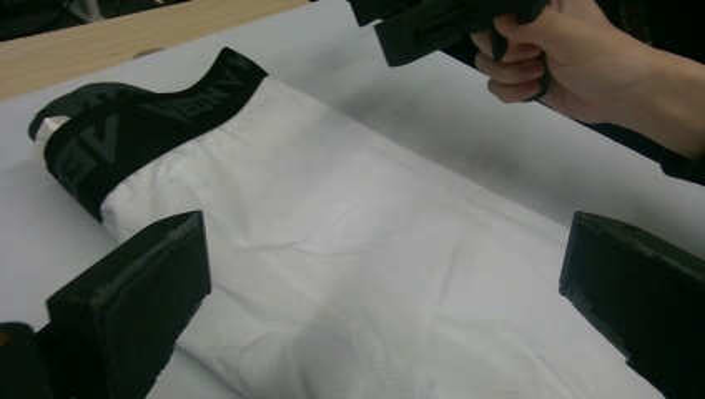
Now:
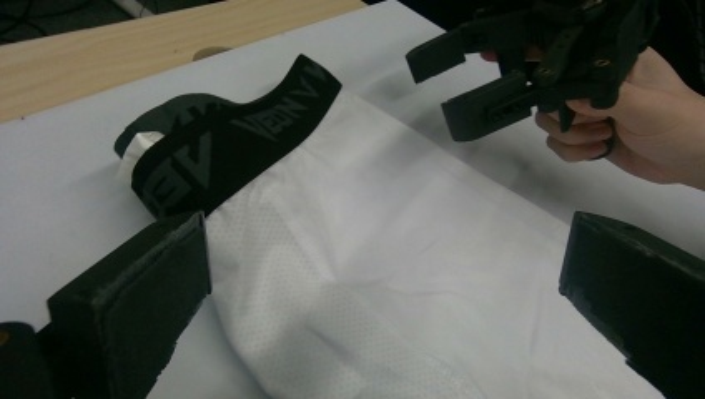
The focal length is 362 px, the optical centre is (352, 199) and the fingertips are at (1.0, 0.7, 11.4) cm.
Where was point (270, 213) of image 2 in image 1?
[180, 185]
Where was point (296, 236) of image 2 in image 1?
[207, 206]
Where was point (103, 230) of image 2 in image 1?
[26, 214]
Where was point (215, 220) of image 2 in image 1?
[121, 191]
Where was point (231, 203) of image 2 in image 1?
[137, 176]
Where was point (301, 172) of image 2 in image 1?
[217, 150]
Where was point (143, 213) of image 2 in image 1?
[65, 196]
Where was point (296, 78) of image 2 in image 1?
[221, 70]
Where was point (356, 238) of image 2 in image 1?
[272, 207]
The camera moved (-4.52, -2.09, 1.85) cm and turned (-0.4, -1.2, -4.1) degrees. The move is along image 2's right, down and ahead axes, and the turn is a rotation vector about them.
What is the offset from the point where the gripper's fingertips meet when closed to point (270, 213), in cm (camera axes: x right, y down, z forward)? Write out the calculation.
Same point in image 1: (180, 185)
Lens distortion: small
Corrected for the turn = (180, 185) rotated by (0.4, 1.2, 4.1) degrees = (191, 171)
Disparity in x = 191 - 270 = -79 px
Pixels from centre = 191 - 352 = -161 px
Depth = (focal length · move right - pixels from centre · move ahead) / disparity = (362 · (-4.52) - (-161) · 1.85) / (-79) = (-1636.24 - (-297.85)) / (-79) = -1338.39 / (-79) = 16.9 cm
Right of the camera = (x - centre x) · depth / focal length = (270 - 352) · 16.9 / 362 = -3.8 cm
Down from the camera = (y - centre y) · depth / focal length = (213 - 199) · 16.9 / 362 = 0.7 cm
Offset = (right, down, depth) - fingertips = (-3.8, 0.7, 16.9) - (1.0, 0.7, 11.4) = (-4.8, 0.0, 5.5) cm
Between the fingers? no
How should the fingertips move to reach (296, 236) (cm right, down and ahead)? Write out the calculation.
Same point in image 1: (207, 206)
Lens distortion: small
Corrected for the turn = (207, 206) rotated by (0.4, 1.2, 4.1) degrees = (216, 193)
Disparity in x = 216 - 296 = -80 px
Pixels from centre = 216 - 352 = -136 px
Depth = (focal length · move right - pixels from centre · move ahead) / disparity = (362 · (-4.52) - (-136) · 1.85) / (-80) = (-1636.24 - (-251.6)) / (-80) = -1384.64 / (-80) = 17.3 cm
Right of the camera = (x - centre x) · depth / focal length = (296 - 352) · 17.3 / 362 = -2.7 cm
Down from the camera = (y - centre y) · depth / focal length = (236 - 199) · 17.3 / 362 = 1.8 cm
Offset = (right, down, depth) - fingertips = (-2.7, 1.8, 17.3) - (1.0, 0.7, 11.4) = (-3.7, 1.1, 5.9) cm
Between the fingers? no
